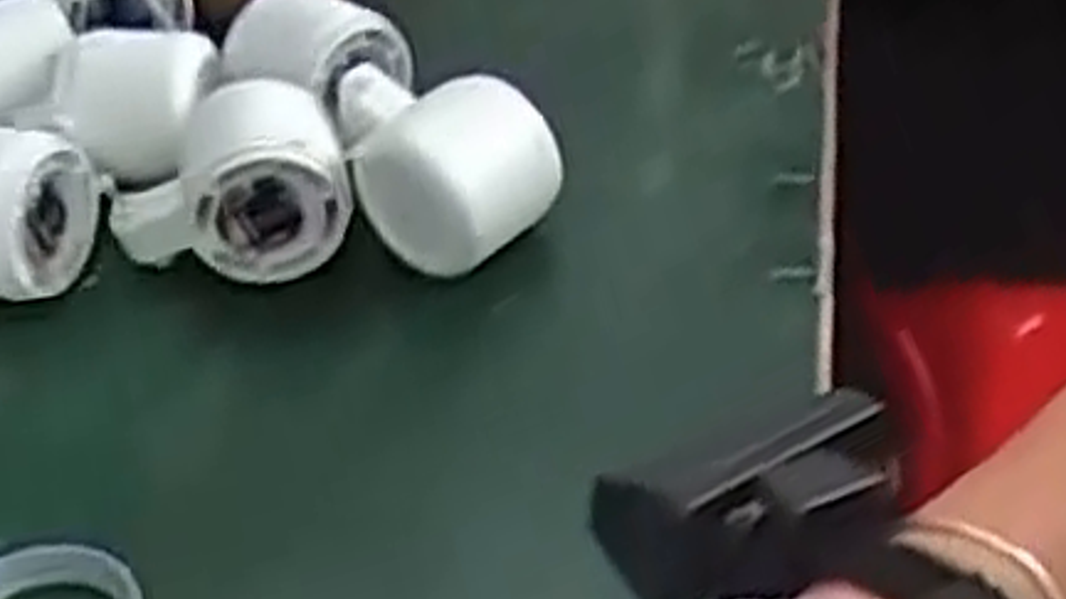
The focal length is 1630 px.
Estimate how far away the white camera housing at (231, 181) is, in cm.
57.3
